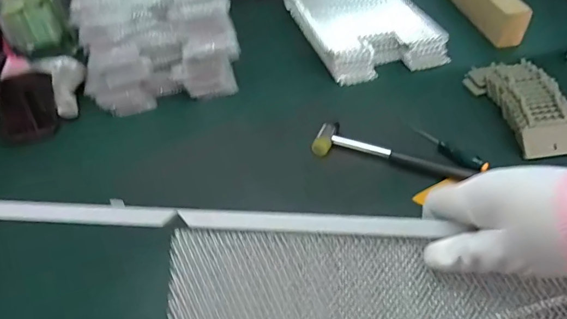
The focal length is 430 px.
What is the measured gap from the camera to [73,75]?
716 millimetres

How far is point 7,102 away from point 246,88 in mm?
416

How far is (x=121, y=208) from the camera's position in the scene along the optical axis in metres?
0.32

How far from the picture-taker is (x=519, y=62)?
68.6 cm

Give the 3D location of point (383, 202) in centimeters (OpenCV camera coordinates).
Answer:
(13.5, 5.9, 57.5)

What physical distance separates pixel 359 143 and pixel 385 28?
0.28 meters

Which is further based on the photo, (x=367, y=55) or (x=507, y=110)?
(x=367, y=55)

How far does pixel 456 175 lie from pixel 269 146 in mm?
257

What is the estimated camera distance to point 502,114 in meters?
0.64

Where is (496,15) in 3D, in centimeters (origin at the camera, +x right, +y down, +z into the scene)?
(39.3, -26.6, 78.5)

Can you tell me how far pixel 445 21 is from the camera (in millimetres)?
899

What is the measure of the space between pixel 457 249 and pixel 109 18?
1.681 feet

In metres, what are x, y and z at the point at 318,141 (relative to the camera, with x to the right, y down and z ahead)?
(0.049, -0.025, 0.601)

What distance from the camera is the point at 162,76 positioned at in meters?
0.70

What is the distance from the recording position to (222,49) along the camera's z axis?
2.109ft

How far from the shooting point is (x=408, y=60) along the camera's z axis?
2.442ft

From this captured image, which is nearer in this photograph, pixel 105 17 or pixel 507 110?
pixel 105 17

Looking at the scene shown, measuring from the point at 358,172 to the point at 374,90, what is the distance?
0.602 feet

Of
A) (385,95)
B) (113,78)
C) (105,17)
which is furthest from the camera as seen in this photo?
(385,95)

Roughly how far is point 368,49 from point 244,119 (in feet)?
0.82

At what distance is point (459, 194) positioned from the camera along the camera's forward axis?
0.921 feet

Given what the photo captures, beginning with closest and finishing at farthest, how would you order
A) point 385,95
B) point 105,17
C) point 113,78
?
point 105,17, point 113,78, point 385,95
